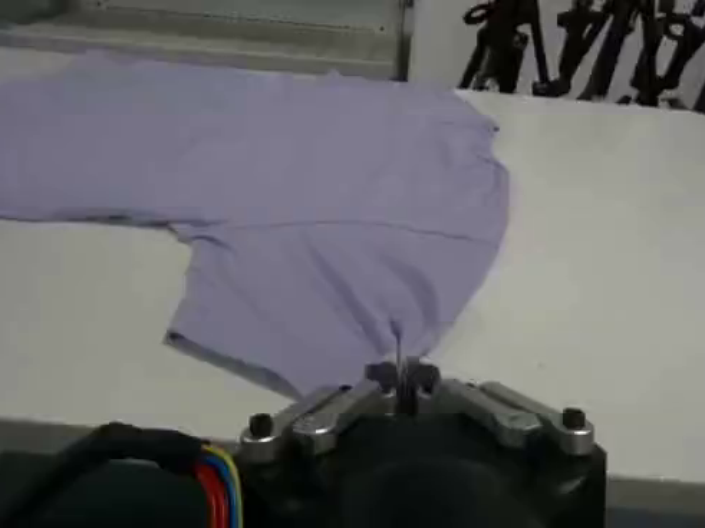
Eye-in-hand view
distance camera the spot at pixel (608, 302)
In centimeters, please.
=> about 28.2 centimeters
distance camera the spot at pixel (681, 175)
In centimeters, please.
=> about 45.1 centimeters
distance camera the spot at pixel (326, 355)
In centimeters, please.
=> about 24.2 centimeters
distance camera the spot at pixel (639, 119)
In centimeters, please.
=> about 60.0 centimeters
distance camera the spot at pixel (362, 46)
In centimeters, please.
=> about 117.3 centimeters
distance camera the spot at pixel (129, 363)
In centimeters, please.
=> about 23.8 centimeters
